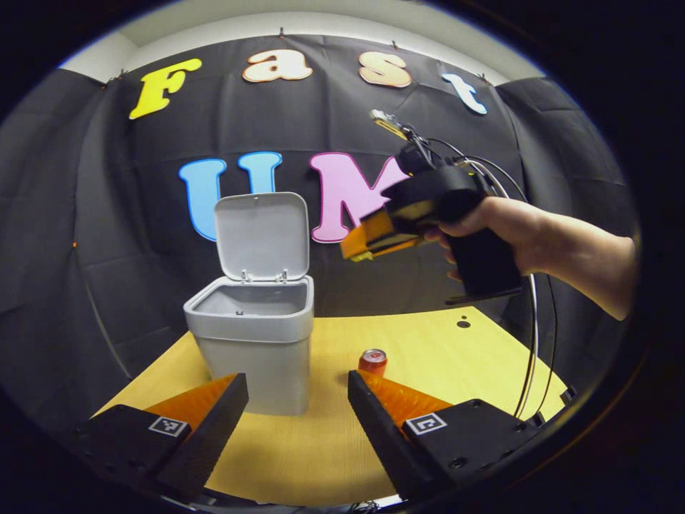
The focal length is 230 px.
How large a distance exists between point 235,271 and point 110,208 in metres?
0.628

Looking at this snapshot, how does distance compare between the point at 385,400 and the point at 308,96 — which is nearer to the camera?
the point at 385,400

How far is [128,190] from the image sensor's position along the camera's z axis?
1.716ft

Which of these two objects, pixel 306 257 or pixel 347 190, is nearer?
pixel 306 257

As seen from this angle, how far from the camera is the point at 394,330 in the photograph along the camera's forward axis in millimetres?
741

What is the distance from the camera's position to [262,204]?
0.415m

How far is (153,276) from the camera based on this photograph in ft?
2.142

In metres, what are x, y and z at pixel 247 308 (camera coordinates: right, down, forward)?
(-0.214, 0.133, 0.475)

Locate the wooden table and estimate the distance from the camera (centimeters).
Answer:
(426, 342), 66.3 centimeters

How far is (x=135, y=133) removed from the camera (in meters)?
0.454

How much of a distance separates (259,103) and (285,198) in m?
0.457

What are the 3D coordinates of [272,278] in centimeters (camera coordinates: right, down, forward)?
(-14.7, 5.2, 46.2)

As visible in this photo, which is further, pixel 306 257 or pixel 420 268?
pixel 420 268

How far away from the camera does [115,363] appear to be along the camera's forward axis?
0.461 meters

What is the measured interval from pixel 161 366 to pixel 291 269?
0.514 metres

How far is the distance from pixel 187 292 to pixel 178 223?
30.2cm

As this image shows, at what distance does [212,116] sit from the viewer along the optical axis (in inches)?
19.99

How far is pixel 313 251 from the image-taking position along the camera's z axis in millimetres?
722
